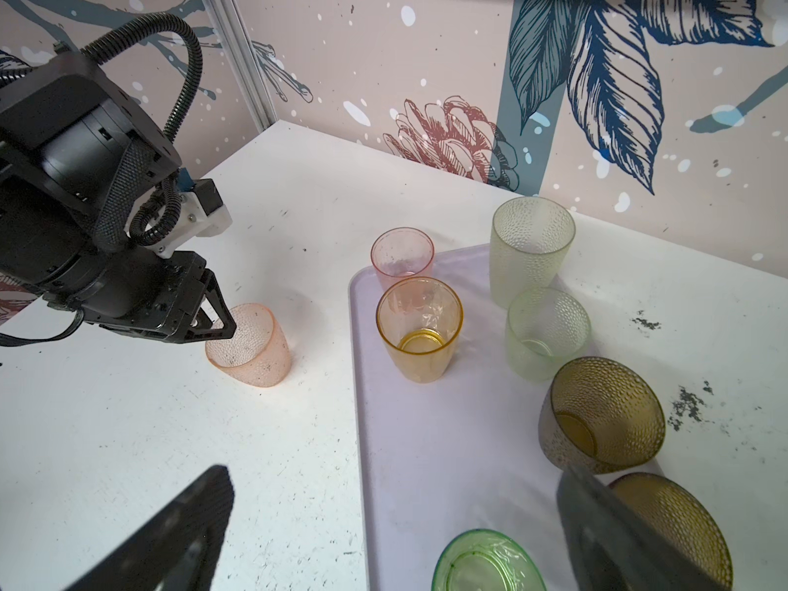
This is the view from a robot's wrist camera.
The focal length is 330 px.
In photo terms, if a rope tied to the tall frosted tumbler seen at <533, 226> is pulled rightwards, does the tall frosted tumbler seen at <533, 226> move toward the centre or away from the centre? Away from the centre.
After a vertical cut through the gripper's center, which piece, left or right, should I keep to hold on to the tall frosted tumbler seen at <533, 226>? Right.
